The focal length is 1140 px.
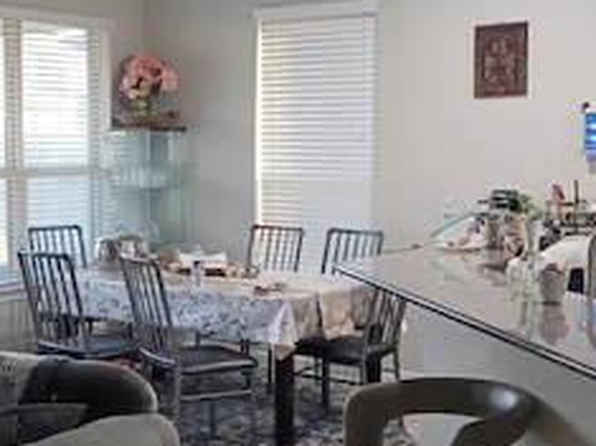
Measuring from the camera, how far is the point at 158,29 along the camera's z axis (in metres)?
8.02

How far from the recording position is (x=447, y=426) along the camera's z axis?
12.9ft

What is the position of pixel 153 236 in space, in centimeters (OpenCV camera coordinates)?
(-101, 10, 794)

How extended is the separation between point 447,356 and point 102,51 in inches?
177

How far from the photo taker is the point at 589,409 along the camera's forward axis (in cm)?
297

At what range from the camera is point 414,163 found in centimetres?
697

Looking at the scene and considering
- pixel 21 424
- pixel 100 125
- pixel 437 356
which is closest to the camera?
pixel 21 424

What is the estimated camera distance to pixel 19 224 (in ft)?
23.6

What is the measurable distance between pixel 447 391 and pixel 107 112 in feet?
16.4

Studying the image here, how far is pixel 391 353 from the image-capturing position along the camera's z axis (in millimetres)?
6202

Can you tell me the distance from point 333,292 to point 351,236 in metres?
1.38

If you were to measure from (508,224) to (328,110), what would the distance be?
111 inches

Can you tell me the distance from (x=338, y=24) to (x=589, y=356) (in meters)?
5.03

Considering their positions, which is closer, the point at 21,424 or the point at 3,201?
the point at 21,424

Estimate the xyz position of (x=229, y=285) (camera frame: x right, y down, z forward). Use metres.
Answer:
(-0.36, 0.32, 5.92)

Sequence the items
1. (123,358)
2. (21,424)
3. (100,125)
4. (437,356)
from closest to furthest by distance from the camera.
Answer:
(21,424)
(437,356)
(123,358)
(100,125)

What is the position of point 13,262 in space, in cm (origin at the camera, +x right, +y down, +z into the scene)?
(-181, 25, 714)

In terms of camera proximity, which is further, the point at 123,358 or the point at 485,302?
the point at 123,358

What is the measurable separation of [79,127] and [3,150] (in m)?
0.73

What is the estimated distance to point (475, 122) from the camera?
6773mm

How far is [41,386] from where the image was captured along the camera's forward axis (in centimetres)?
343

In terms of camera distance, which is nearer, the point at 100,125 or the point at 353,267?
the point at 353,267

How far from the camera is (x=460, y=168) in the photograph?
269 inches
